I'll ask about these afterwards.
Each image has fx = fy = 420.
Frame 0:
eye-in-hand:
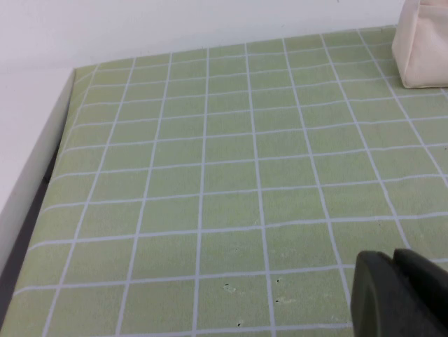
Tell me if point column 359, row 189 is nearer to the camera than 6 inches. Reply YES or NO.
NO
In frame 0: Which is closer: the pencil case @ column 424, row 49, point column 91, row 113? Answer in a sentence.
Of the pencil case @ column 424, row 49 and point column 91, row 113, the lower depth value goes to the pencil case @ column 424, row 49.
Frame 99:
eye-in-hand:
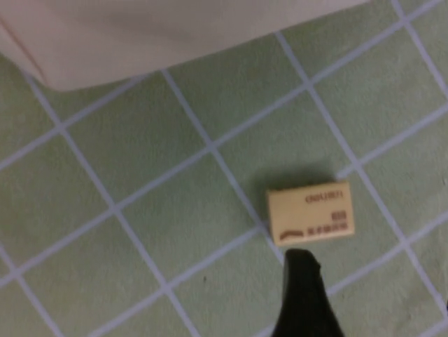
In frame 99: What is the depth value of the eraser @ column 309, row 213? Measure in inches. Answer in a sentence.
Along the camera's viewing axis, the eraser @ column 309, row 213 is 7.4 inches out.
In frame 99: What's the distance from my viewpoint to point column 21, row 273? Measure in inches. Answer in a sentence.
The picture puts point column 21, row 273 at a depth of 7.6 inches.
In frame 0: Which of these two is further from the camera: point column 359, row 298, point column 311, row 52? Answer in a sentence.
Looking at point column 359, row 298 and point column 311, row 52, the one further back is point column 311, row 52.
